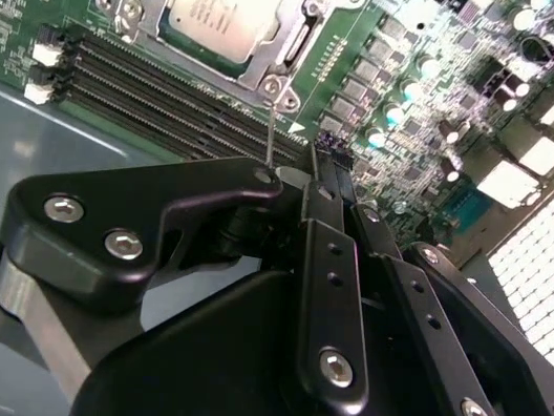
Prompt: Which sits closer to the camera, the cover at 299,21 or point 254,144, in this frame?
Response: cover at 299,21

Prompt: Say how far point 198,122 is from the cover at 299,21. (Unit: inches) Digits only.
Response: 2.8

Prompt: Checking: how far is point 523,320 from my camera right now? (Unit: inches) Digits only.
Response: 6.5

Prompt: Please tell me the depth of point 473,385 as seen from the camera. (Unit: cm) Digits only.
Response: 7.2

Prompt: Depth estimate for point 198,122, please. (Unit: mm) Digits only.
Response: 210

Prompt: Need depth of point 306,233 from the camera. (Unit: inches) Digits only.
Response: 3.8

